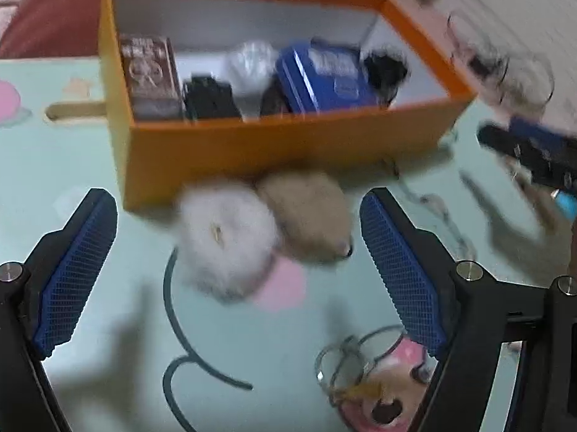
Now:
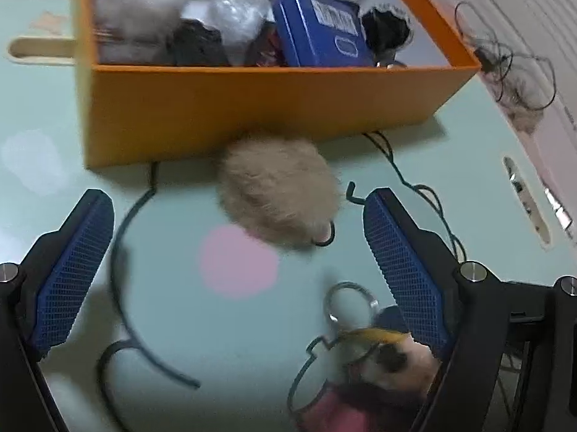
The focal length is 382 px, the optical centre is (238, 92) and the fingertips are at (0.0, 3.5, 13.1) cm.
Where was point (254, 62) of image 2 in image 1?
[269, 111]
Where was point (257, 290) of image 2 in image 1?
[290, 303]
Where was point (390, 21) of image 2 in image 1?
[388, 63]
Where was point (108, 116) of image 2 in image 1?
[144, 167]
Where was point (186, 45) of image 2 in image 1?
[200, 99]
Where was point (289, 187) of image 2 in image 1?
[310, 212]
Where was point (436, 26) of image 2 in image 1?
[432, 58]
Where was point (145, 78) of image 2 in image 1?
[179, 133]
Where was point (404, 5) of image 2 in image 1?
[402, 43]
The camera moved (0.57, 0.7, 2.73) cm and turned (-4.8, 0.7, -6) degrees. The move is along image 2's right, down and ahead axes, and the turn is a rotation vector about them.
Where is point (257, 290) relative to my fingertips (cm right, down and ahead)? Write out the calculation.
Match in image 1: (290, 303)
Lens distortion: too large to triangulate
Estimated depth ≈ 14.1 cm
Right of the camera ≈ 0.8 cm
Down from the camera ≈ 8.1 cm
Offset = (right, down, depth) - fingertips = (0.8, 8.1, 14.1) - (0.0, 3.5, 13.1) = (0.8, 4.6, 1.0) cm
Between the fingers? no
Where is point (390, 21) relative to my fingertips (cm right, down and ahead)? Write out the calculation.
Match in image 1: (388, 63)
Lens distortion: too large to triangulate
Estimated depth ≈ 21.9 cm
Right of the camera ≈ 9.4 cm
Down from the camera ≈ -4.4 cm
Offset = (right, down, depth) - fingertips = (9.4, -4.4, 21.9) - (0.0, 3.5, 13.1) = (9.4, -7.9, 8.8) cm
Between the fingers? no
